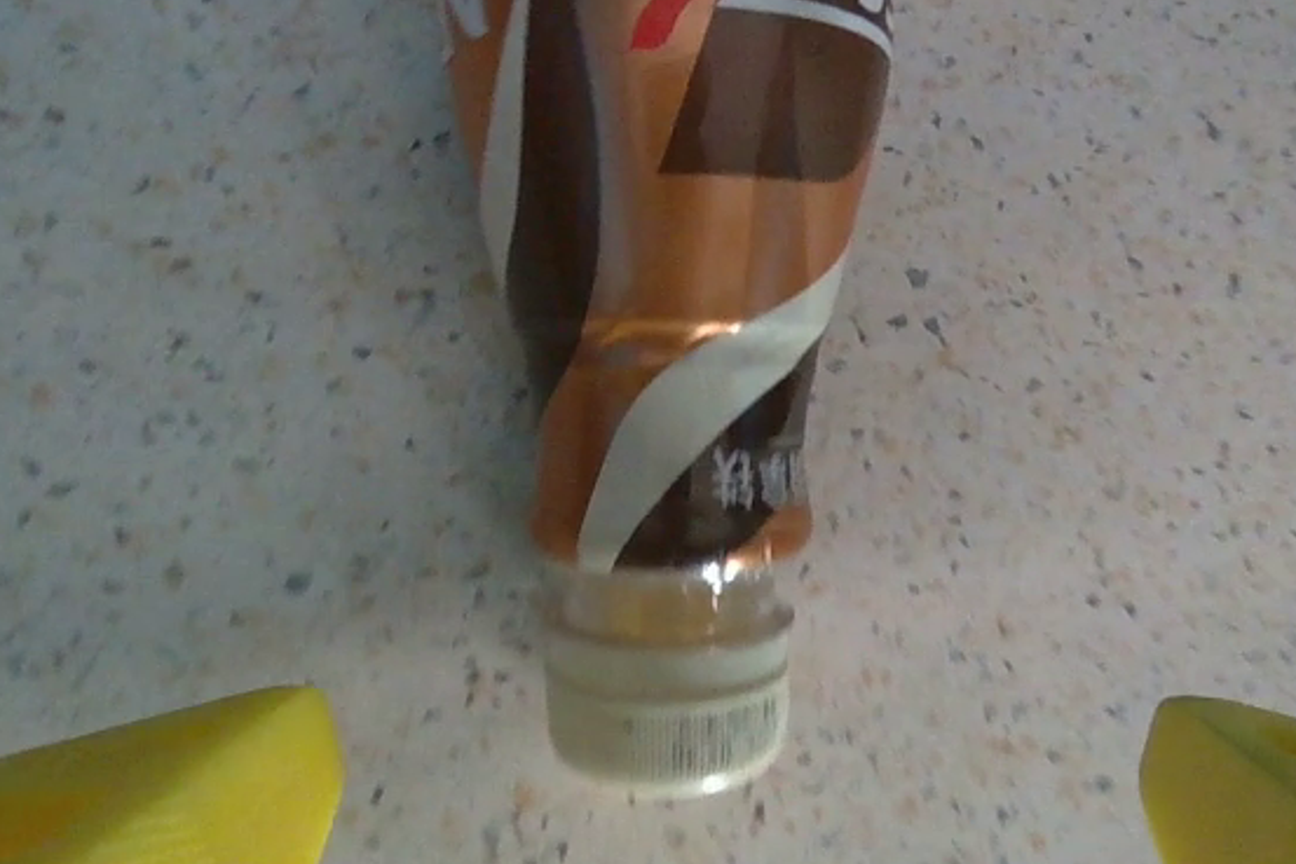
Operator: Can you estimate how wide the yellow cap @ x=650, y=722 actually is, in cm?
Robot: 1.8cm.
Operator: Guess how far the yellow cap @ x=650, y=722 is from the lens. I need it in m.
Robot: 0.109m.
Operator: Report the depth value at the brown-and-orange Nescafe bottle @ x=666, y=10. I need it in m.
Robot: 0.093m.
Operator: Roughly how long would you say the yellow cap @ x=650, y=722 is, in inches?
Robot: 1.2in.
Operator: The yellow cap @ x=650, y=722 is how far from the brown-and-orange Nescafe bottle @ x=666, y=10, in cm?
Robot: 8.0cm.
